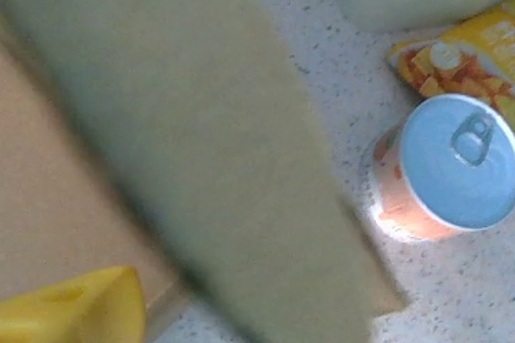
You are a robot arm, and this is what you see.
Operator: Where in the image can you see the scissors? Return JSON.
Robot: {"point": null}
Operator: To grab the small can @ 453,171, do I steer left or right? Return JSON.
Robot: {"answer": "right"}
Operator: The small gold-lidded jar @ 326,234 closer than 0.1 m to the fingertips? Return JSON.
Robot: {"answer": null}
